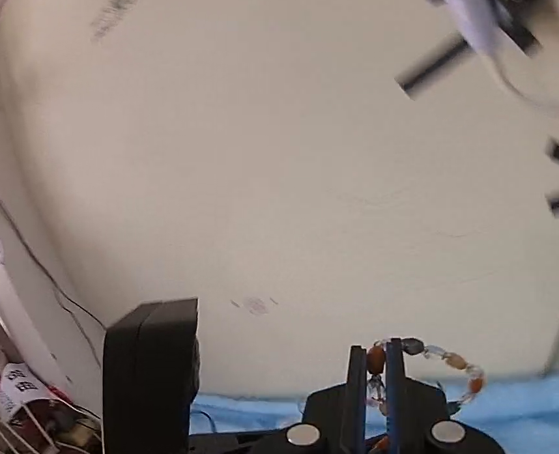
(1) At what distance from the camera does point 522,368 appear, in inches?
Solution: The camera is 15.5 inches from point 522,368.
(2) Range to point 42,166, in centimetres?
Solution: I'd estimate 80.4 centimetres.
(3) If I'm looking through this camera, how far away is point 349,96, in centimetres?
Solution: Its depth is about 39.5 centimetres.
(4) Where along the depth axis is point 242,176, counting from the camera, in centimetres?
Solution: It's 50.6 centimetres away.
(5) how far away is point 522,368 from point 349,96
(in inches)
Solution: That's roughly 14.9 inches.
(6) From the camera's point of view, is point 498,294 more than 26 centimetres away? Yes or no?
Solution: Yes
